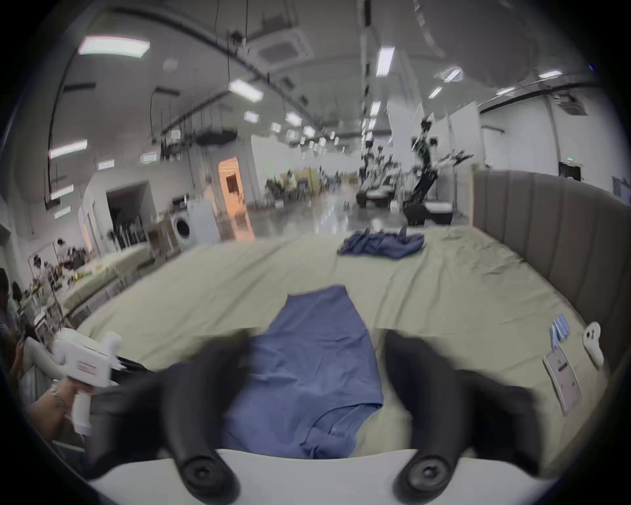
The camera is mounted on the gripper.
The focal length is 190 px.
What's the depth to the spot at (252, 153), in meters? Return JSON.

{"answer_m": 6.50}

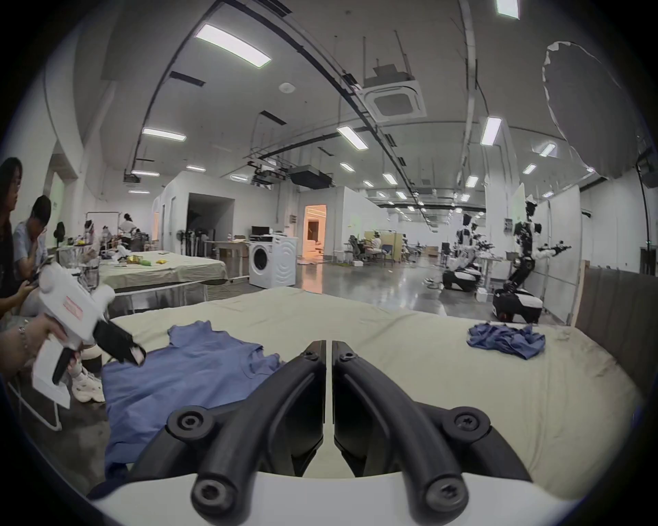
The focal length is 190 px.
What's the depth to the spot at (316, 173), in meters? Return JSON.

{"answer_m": 6.76}

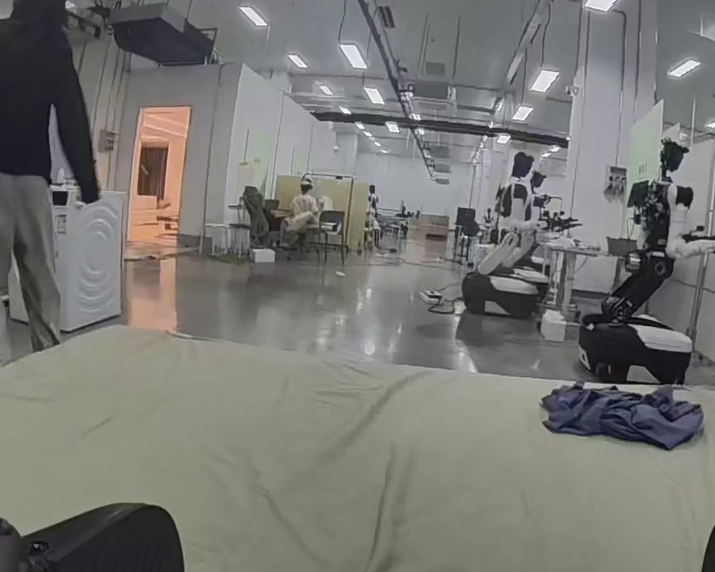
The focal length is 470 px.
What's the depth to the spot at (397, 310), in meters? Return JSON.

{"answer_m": 4.29}

